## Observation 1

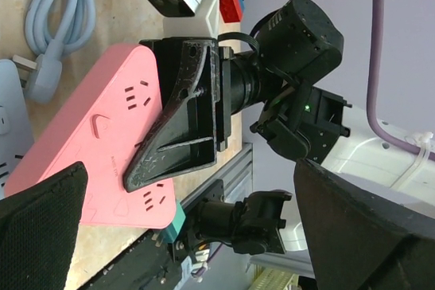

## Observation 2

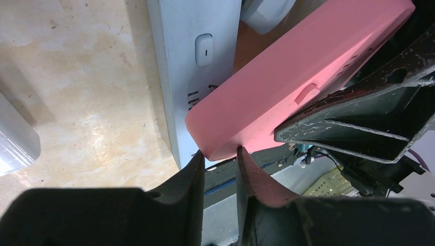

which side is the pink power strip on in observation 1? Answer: Left.
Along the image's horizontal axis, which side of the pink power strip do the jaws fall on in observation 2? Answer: Left.
